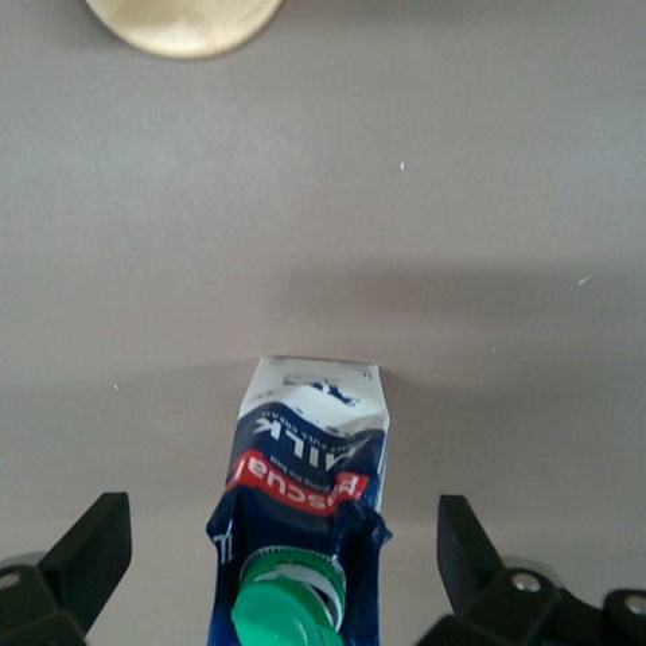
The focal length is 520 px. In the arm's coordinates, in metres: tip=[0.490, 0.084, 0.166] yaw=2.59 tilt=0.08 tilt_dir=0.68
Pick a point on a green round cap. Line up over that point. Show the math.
Green round cap: at (277, 611)
Where the gripper would land: (283, 526)
Offset right in the picture: about 0.000 m
Offset up in the picture: about -0.010 m
Picture right, in the arm's axes = (cos(yaw), sin(yaw)) = (cos(2.59), sin(2.59)) = (-0.852, 0.524)
Picture up, in the arm's axes = (-sin(yaw), cos(yaw)) = (-0.524, -0.852)
Move = offset right * picture right + offset up * picture up = 0.000 * (-0.852, 0.524) + (-0.010) * (-0.524, -0.852) = (0.005, 0.009) m
Goal = tip + move = (0.490, 0.084) + (0.005, 0.009) = (0.495, 0.093) m
Length of the move = sqrt(0.005^2 + 0.009^2) = 0.010 m
Already lined up (within 0.02 m)? 0.010 < 0.02, so yes
